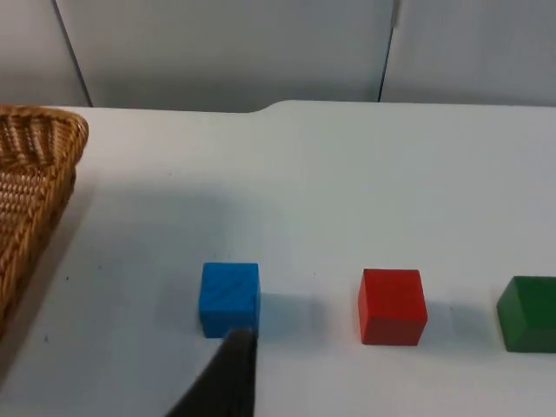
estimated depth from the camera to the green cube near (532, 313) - 422 mm
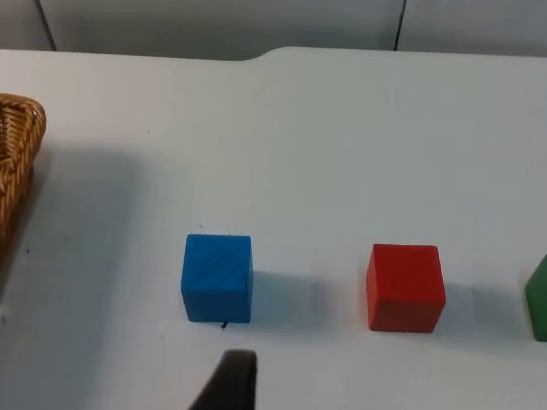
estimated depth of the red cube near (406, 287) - 416 mm
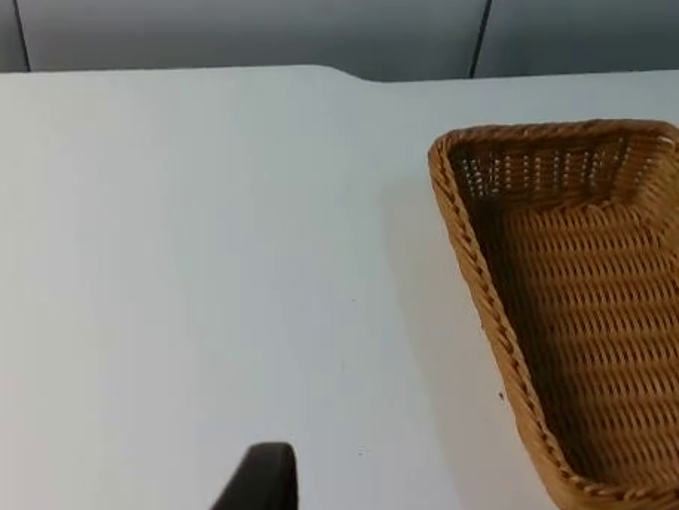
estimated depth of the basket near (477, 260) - 549 mm
